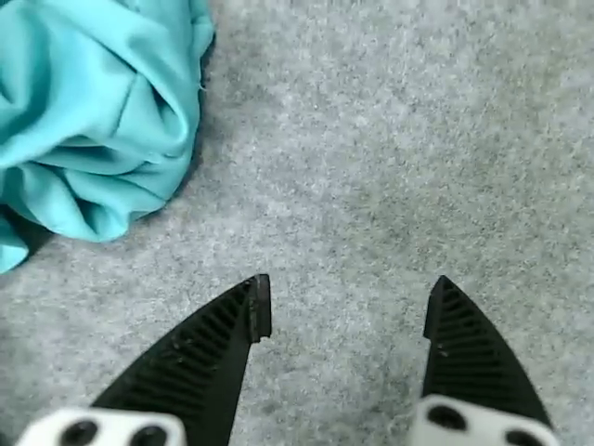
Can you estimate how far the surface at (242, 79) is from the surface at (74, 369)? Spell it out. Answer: fourteen centimetres
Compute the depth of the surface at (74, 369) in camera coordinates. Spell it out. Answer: eighteen centimetres
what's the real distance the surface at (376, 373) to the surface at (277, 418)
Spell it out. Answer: five centimetres
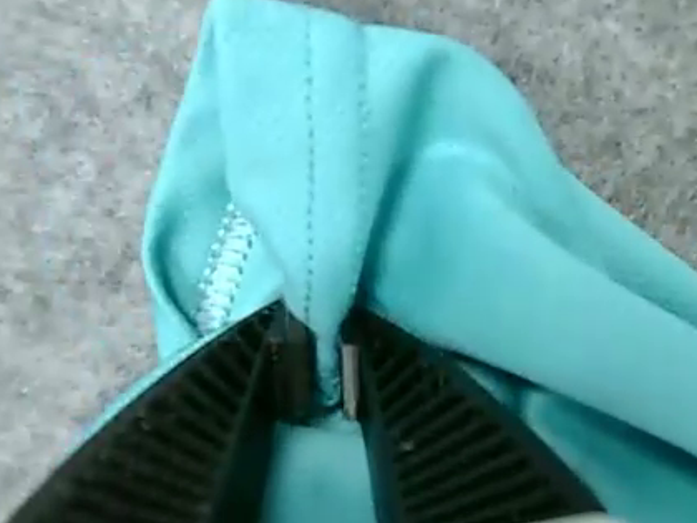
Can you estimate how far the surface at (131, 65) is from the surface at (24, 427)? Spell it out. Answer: seven centimetres
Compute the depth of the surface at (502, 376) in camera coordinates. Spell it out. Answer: thirteen centimetres
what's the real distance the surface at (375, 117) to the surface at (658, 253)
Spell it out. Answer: five centimetres
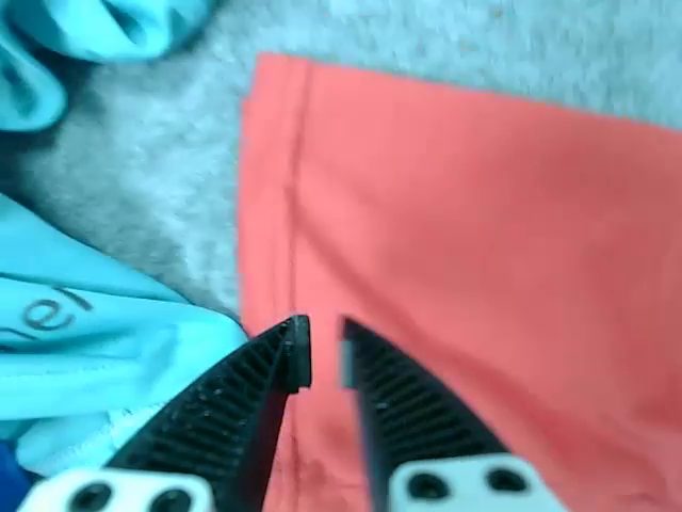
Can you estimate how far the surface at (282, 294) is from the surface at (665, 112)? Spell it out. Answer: fifteen centimetres
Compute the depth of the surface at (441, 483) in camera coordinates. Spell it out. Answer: seven centimetres
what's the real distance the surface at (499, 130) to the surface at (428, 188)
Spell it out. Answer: three centimetres
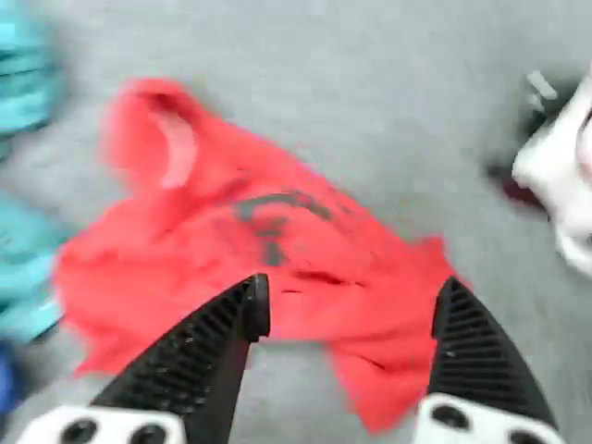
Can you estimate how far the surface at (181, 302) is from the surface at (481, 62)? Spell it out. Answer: thirty-four centimetres
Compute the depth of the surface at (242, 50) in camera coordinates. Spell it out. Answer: thirty-seven centimetres
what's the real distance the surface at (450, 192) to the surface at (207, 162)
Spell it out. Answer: twenty centimetres
